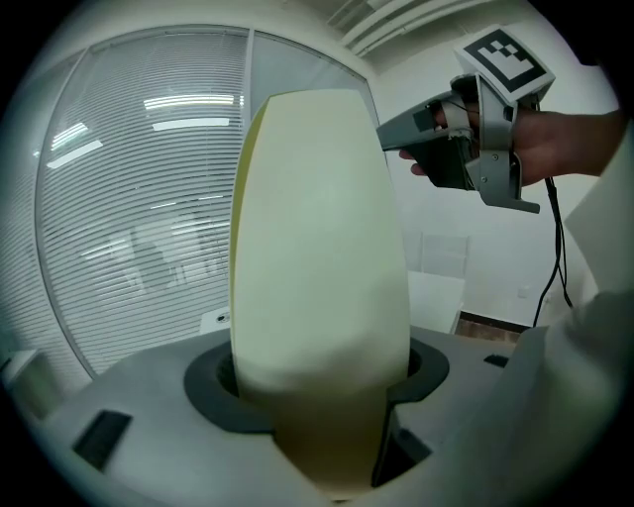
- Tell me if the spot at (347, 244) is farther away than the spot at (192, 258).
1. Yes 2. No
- 2. No
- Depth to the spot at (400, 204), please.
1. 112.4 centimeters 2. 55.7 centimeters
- 1. 112.4 centimeters
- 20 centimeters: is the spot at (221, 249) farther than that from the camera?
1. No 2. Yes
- 2. Yes
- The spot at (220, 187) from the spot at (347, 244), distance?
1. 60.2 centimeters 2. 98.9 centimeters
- 1. 60.2 centimeters
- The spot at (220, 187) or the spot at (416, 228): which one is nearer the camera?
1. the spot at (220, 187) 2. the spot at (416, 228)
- 1. the spot at (220, 187)
